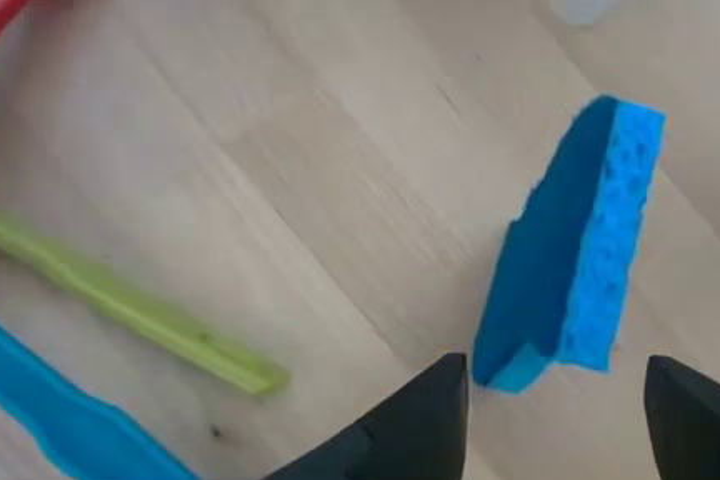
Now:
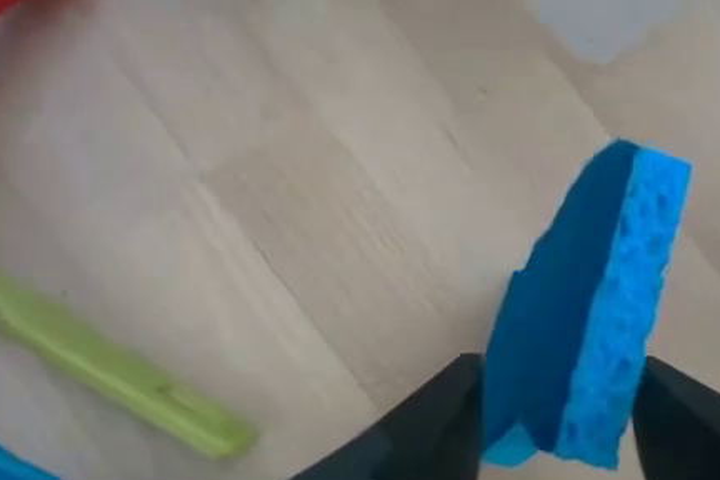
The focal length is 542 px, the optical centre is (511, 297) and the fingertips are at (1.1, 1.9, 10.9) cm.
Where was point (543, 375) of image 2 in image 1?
[542, 301]
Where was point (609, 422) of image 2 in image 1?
[601, 332]
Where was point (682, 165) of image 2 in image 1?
[657, 116]
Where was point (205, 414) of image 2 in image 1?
[242, 358]
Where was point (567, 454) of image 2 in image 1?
[566, 359]
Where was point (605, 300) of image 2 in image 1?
[593, 233]
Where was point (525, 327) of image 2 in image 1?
[519, 260]
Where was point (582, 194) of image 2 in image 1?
[570, 145]
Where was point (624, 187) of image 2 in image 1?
[607, 137]
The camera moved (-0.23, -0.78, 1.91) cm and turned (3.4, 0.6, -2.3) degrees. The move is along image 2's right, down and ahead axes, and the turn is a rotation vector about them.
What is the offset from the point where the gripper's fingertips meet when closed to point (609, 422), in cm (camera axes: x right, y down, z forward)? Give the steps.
In image 1: (601, 332)
Lens distortion: small
Corrected for the turn = (601, 332) rotated by (-3.4, -0.6, 2.3) degrees = (594, 368)
Shift in y = 368 - 422 = -54 px
Pixels from centre = 368 - 297 = 71 px
Depth = (focal length × move down - pixels from centre × move ahead) / shift = (542 × (-0.78) - 71 × 1.91) / (-54) = (-422.76 - 135.61) / (-54) = -558.37 / (-54) = 10.3 cm
Right of the camera = (x - centre x) × depth / focal length = (609 - 511) × 10.3 / 542 = 1.9 cm
Down from the camera = (y - centre y) × depth / focal length = (422 - 297) × 10.3 / 542 = 2.4 cm
From the fingertips = (right, down, depth) - fingertips = (1.9, 2.4, 10.3) - (1.1, 1.9, 10.9) = (0.8, 0.5, -0.6) cm
Would the fingertips close on that exact spot? yes
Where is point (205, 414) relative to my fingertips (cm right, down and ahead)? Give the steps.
In image 1: (242, 358)
Lens distortion: small
Corrected for the turn = (242, 358) rotated by (-3.4, -0.6, 2.3) degrees = (230, 380)
Shift in y = 380 - 414 = -34 px
Pixels from centre = 380 - 297 = 83 px
Depth = (focal length × move down - pixels from centre × move ahead) / shift = (542 × (-0.78) - 83 × 1.91) / (-34) = (-422.76 - 158.53) / (-34) = -581.29 / (-34) = 17.1 cm
Right of the camera = (x - centre x) × depth / focal length = (205 - 511) × 17.1 / 542 = -9.7 cm
Down from the camera = (y - centre y) × depth / focal length = (414 - 297) × 17.1 / 542 = 3.7 cm
From the fingertips = (right, down, depth) - fingertips = (-9.7, 3.7, 17.1) - (1.1, 1.9, 10.9) = (-10.8, 1.8, 6.2) cm
Would the fingertips close on that exact spot? no
